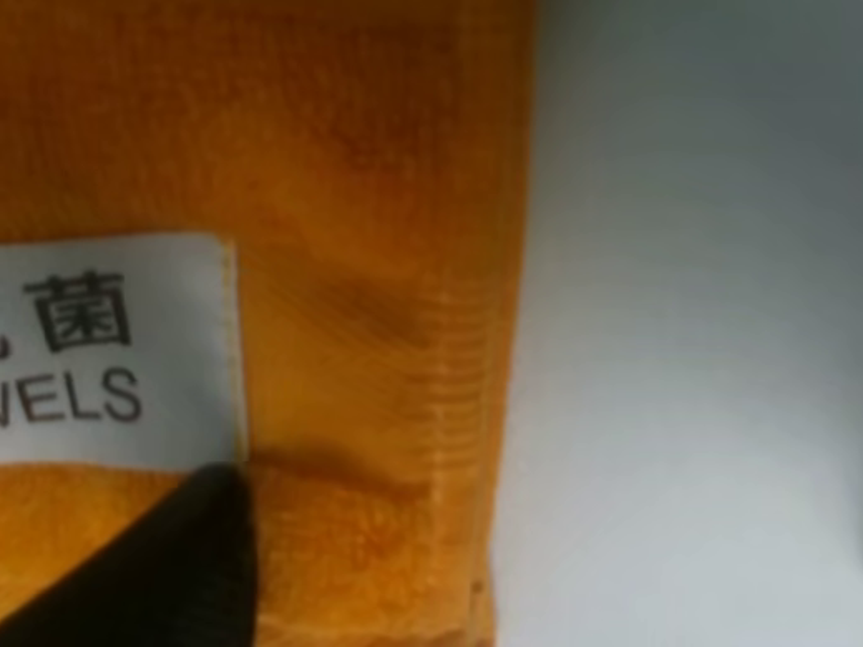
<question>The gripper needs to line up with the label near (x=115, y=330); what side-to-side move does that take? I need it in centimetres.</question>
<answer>For the label near (x=115, y=330): 4.8 centimetres left.</answer>
